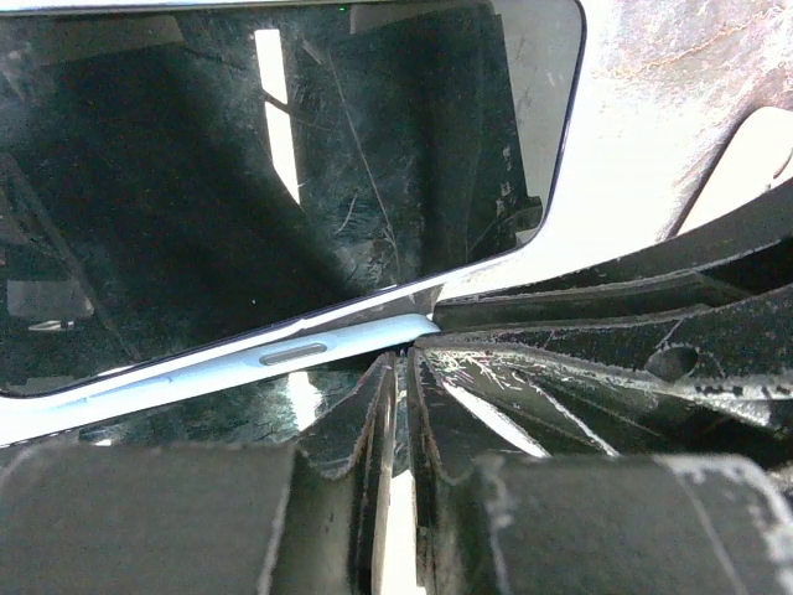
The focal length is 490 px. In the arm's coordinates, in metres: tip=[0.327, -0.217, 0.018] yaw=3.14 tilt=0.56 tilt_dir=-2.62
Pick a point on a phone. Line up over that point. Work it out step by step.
Phone: pixel (26, 418)
Where the gripper would land: (398, 360)
Offset right in the picture ≈ -0.090 m
Offset up in the picture ≈ 0.020 m (measured in the arm's xy plane; from this camera angle, the point appears below the landing spot)
Picture right, in the arm's axes = (cos(yaw), sin(yaw)) = (cos(3.14), sin(3.14)) = (-1.000, 0.002)
Picture up, in the arm's axes = (-sin(yaw), cos(yaw)) = (-0.002, -1.000)
Move = offset right * picture right + offset up * picture up = -0.090 * (-1.000, 0.002) + 0.020 * (-0.002, -1.000) = (0.090, -0.020) m
New position = tip + move = (0.327, -0.217) + (0.090, -0.020) = (0.417, -0.237) m
Distance to move = sqrt(0.090^2 + (-0.020)^2) = 0.092 m
Lined up already (within 0.02 m)? 0.092 >= 0.02, so no
